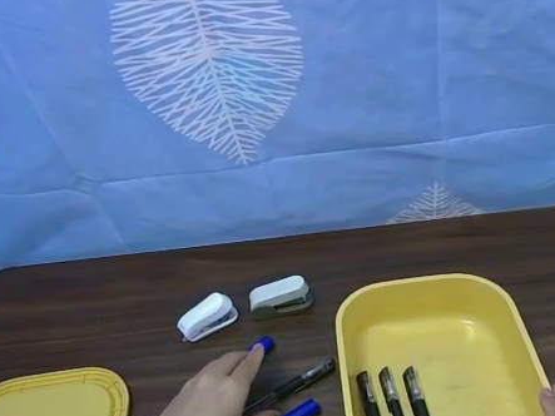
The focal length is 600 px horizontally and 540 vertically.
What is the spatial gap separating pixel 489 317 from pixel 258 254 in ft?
0.909

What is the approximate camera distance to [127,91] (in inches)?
22.41

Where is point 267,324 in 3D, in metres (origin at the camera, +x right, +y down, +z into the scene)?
(-0.010, 0.141, 0.650)

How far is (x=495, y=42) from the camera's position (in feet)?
1.716

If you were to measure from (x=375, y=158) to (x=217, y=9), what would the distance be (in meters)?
0.231

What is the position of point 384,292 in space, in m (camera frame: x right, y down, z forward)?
(0.112, 0.098, 0.610)

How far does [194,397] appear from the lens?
0.459 m

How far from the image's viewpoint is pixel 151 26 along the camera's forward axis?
0.522 metres

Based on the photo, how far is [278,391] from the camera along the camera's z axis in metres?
0.562

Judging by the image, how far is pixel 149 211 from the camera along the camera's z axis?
0.687m

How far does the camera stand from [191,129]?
59.7 cm

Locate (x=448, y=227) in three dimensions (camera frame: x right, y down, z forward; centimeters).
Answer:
(20.5, 2.7, 69.8)

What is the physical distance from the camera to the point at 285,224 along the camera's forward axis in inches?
27.97

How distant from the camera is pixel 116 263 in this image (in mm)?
732

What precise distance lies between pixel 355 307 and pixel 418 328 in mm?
69
